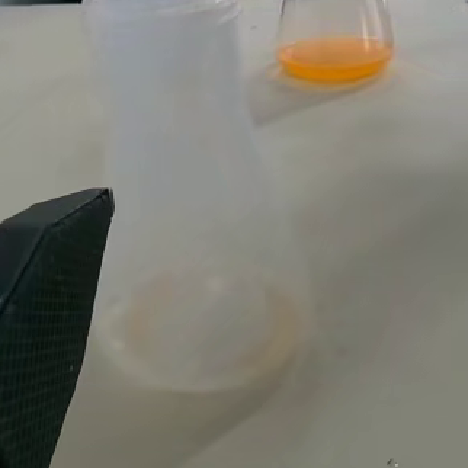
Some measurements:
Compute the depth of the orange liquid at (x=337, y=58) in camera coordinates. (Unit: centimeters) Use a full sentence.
The estimated depth of the orange liquid at (x=337, y=58) from the camera is 43.1 cm.
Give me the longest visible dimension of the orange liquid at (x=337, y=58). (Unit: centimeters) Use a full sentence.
Judging from the image, the orange liquid at (x=337, y=58) is about 8.6 cm long.
